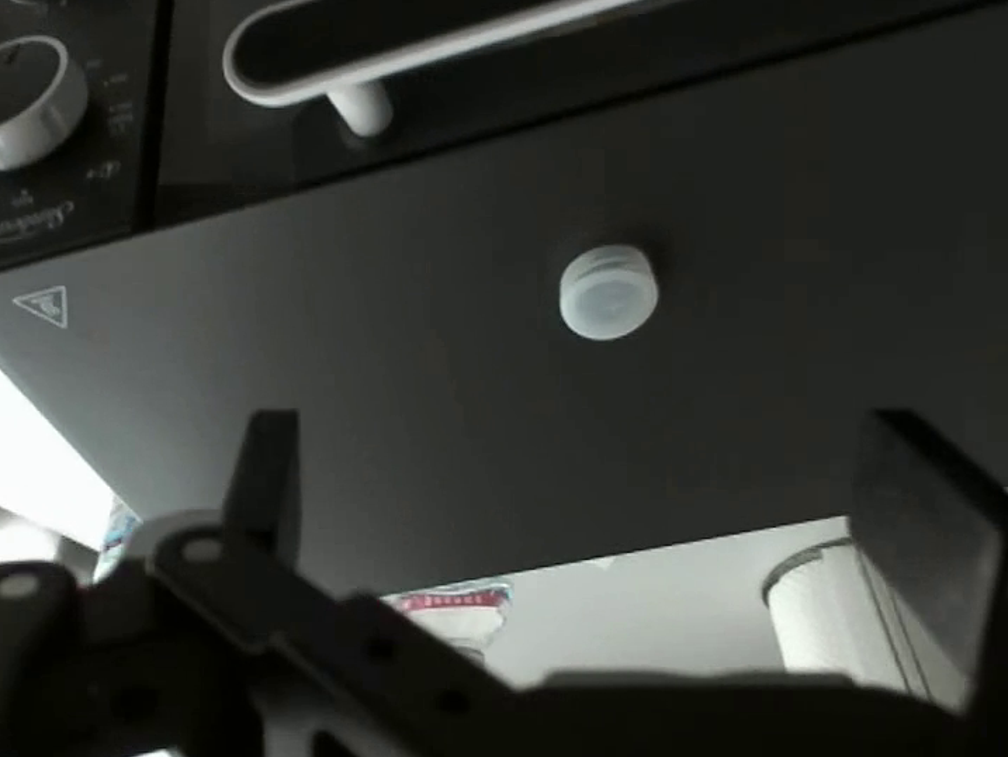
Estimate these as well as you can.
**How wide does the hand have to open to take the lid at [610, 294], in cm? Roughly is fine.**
3cm

